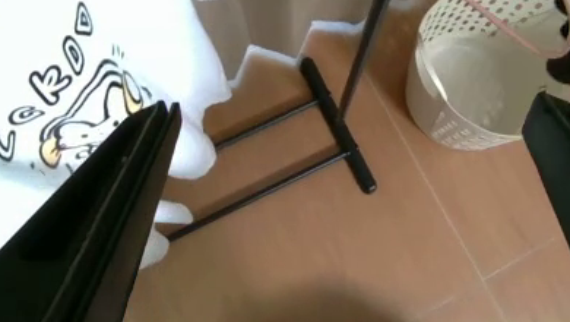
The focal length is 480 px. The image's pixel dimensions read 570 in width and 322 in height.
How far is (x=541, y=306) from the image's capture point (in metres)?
1.196

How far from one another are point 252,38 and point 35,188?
87.0 centimetres

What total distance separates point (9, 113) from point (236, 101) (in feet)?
2.982

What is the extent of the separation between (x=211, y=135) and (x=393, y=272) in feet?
1.950

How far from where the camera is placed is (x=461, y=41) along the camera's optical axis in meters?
1.304

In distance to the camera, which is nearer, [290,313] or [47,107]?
[47,107]

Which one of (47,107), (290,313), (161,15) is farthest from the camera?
(290,313)

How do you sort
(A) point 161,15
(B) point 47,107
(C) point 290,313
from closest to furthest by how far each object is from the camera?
(B) point 47,107 → (A) point 161,15 → (C) point 290,313

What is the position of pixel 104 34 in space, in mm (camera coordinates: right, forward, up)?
(-188, 510, 133)

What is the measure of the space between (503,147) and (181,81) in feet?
3.023

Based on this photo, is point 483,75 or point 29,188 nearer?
point 29,188

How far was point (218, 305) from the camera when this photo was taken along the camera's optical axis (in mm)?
1222

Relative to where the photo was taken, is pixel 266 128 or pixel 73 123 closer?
pixel 73 123

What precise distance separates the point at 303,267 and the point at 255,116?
1.363 ft

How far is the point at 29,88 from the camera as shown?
0.408 m

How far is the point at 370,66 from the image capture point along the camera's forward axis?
1.330 meters

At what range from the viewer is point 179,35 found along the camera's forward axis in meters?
0.669

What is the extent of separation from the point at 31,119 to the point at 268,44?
86.8cm

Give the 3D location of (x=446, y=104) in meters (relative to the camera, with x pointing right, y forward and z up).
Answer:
(0.333, 0.962, 0.117)

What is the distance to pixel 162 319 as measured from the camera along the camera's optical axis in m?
1.221

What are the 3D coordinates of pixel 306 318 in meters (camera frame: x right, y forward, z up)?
(0.056, 1.209, -0.387)

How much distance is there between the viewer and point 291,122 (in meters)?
1.300

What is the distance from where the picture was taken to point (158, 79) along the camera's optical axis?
26.87 inches
